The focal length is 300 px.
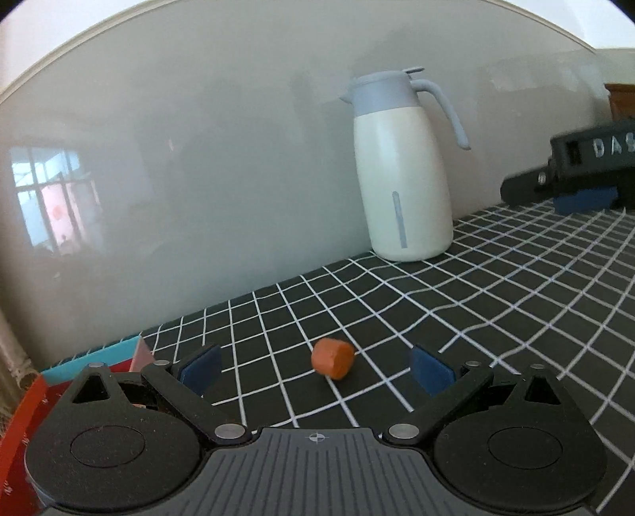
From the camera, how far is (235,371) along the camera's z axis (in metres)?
0.279

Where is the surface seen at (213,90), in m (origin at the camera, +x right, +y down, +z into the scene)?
(-0.161, -0.283, 0.374)

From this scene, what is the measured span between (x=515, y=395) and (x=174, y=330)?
16.59 inches

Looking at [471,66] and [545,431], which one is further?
[471,66]

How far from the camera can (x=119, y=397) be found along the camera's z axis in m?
0.065

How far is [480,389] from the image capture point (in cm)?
7.6

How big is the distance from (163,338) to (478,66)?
2.643 ft

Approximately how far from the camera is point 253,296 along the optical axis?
43.4 cm

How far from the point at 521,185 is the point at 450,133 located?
1.513 feet

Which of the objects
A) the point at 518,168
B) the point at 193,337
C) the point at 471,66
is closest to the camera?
the point at 193,337

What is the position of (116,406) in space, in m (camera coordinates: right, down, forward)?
(-0.054, 0.036, 0.061)

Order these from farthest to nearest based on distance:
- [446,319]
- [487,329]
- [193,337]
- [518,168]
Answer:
[518,168], [193,337], [446,319], [487,329]

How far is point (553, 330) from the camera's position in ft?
0.660

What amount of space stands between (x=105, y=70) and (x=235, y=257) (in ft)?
1.345

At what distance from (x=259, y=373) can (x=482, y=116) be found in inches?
25.26

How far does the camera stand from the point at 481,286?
0.992 ft

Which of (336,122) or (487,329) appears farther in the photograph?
(336,122)

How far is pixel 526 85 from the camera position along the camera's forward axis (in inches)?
20.14

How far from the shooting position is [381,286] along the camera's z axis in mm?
362

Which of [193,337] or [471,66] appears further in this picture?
[471,66]

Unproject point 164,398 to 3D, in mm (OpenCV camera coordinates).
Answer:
(-44, 36, 72)

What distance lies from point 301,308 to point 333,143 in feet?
0.880

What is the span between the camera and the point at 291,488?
44 millimetres
